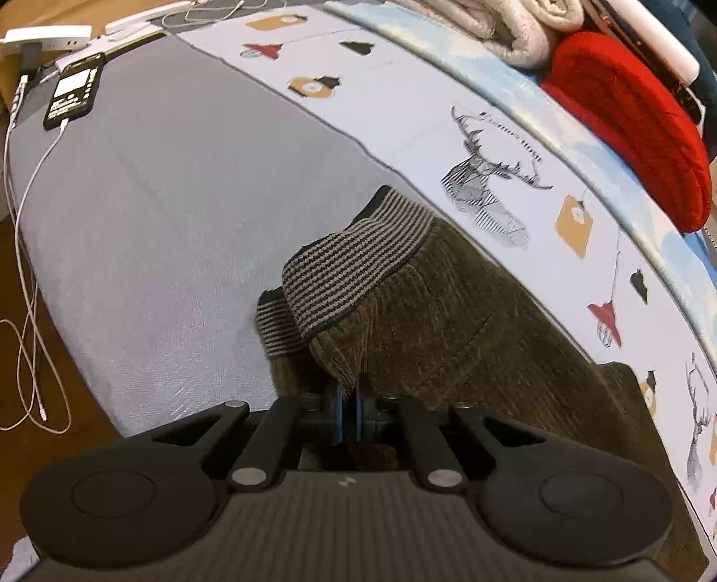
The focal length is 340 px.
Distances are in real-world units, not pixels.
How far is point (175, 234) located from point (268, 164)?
115mm

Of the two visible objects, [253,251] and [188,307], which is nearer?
[188,307]

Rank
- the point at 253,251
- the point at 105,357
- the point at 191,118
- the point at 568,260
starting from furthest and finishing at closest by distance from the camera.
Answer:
1. the point at 568,260
2. the point at 191,118
3. the point at 253,251
4. the point at 105,357

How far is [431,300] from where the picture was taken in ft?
0.72

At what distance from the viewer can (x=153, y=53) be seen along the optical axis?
14.02 inches

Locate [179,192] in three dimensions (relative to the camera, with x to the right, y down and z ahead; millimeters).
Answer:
(-158, -99, 267)

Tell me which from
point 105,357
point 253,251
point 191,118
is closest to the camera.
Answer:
point 105,357

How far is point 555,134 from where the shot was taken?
50.6cm

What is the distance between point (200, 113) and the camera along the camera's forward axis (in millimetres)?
315

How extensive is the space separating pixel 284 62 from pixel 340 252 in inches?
15.08

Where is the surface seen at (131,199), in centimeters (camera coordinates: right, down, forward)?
(-20.4, -9.3, 25.2)

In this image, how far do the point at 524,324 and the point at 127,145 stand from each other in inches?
16.84

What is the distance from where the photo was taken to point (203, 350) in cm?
22.0

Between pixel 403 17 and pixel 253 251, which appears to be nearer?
pixel 253 251

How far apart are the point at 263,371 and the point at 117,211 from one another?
0.20m

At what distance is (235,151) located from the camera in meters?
0.30

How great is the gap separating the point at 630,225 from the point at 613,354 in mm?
315

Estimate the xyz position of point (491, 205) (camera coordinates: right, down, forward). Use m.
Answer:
(0.163, -0.111, 0.358)

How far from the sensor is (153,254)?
238 millimetres

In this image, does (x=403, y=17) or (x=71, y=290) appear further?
(x=403, y=17)

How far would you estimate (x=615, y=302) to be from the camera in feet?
1.17

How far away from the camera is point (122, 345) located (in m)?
0.20

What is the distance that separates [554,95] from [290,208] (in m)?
0.75
